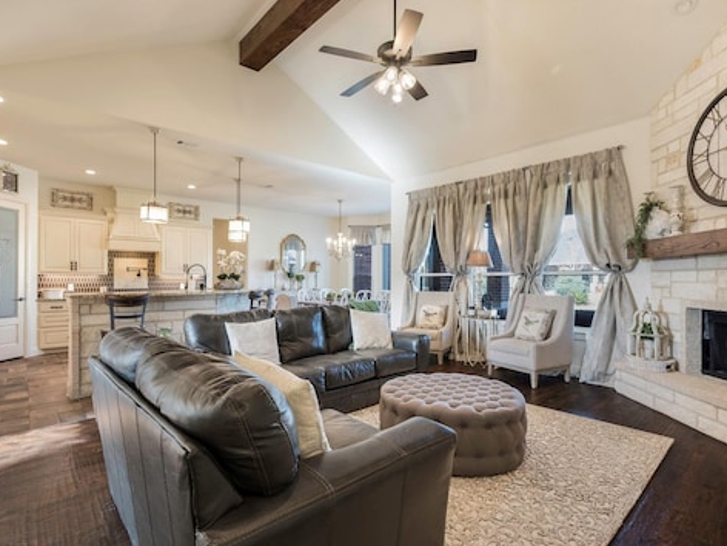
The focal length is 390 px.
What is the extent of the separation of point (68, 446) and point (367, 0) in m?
4.73

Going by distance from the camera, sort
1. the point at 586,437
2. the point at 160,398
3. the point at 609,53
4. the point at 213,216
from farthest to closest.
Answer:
1. the point at 213,216
2. the point at 609,53
3. the point at 586,437
4. the point at 160,398

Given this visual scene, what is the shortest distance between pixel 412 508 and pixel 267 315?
254cm

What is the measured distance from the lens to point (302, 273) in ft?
32.9

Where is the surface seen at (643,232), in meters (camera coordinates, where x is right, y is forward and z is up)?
(2.83, 4.14, 0.41)

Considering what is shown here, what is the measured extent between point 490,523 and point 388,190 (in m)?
6.32

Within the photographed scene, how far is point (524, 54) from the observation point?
13.6 feet

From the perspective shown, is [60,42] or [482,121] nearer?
[60,42]

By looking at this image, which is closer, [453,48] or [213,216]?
[453,48]

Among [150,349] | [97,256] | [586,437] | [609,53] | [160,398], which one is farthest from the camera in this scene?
[97,256]

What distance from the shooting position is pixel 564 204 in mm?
4900

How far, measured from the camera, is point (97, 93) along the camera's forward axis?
3843 mm

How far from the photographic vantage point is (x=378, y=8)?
4.14m

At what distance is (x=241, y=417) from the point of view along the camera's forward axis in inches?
41.6

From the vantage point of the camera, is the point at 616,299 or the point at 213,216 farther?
the point at 213,216

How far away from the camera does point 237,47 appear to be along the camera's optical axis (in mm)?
4792

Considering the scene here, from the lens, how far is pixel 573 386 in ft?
14.5

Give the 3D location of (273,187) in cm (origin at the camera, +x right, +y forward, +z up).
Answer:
(-166, 718, 155)

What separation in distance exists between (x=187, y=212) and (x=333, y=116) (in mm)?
4144

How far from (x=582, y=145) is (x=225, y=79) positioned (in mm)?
4308

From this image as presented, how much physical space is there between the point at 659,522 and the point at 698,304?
8.28 feet

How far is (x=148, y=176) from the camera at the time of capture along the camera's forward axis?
637 centimetres

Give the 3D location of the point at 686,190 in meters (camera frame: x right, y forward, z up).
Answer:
(3.04, 3.87, 0.77)
